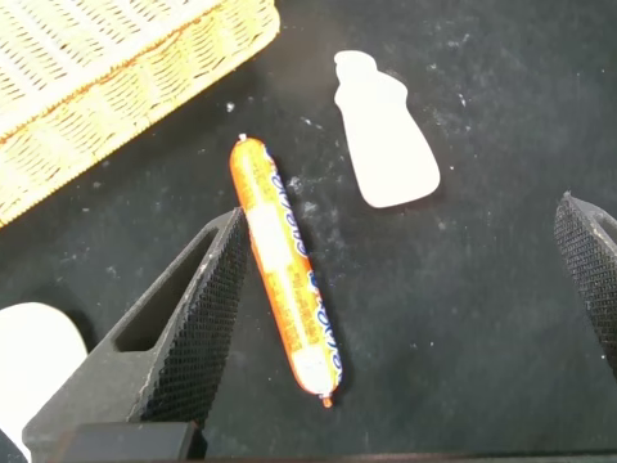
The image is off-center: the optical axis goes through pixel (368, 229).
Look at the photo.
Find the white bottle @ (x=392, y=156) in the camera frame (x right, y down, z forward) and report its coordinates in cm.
[1.6, -4.9, 27.6]

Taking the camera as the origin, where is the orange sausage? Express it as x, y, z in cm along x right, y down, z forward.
[-5.4, 1.0, 24.7]

